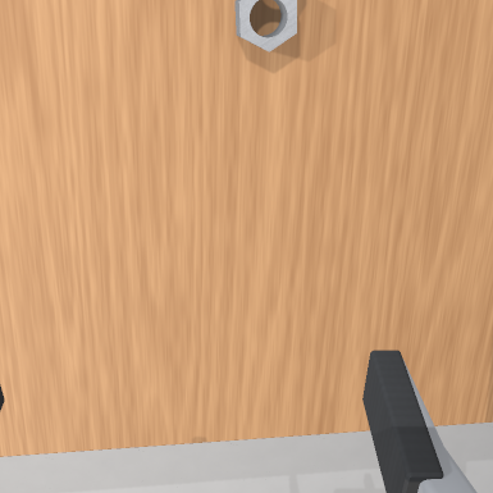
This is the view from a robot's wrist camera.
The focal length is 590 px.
Is the fingertip distance to the spot at pixel (151, 205) shorter than 400 mm? Yes or no? Yes.
To point the jaws dead-on at the nut, how much should they move horizontally and vertically in the gripper's frame? 37 mm to the right, 36 mm up.
Euclidean distance, fingertips → the spot at pixel (63, 412)? 236 mm.
Which way to the spot at pixel (492, 50) from the tool tip, left or right? Right.
What forward distance along the tool axis separates the fingertips from the nut? 181 mm.
From the tips of the fingers, how far forward along the approach axis is the spot at pixel (492, 50)? 201 mm.
In image space from the wrist cam, does the gripper go up or down toward the spot at pixel (492, 50)? Up.
